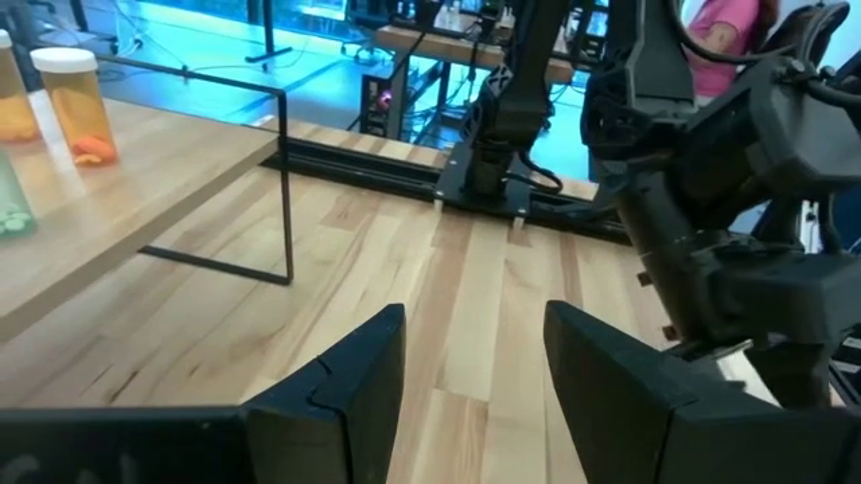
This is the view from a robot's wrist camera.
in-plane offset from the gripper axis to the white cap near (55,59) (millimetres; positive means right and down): [-207, -70]
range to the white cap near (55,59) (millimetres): 223
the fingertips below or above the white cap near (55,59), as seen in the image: below
